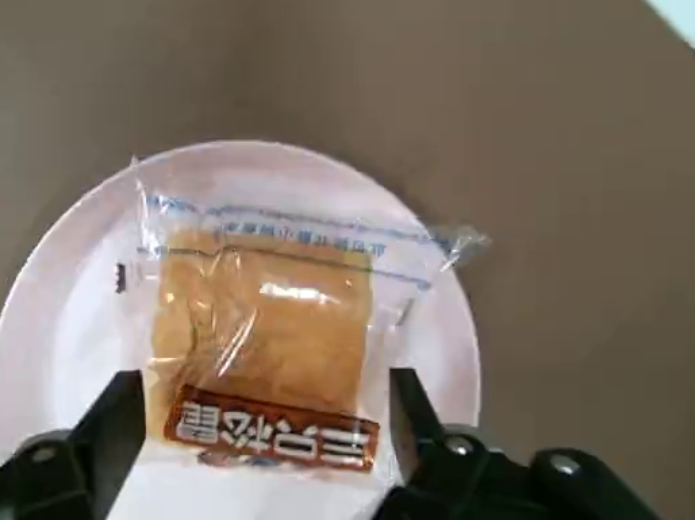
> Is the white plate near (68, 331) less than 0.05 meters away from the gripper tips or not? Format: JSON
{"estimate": false}
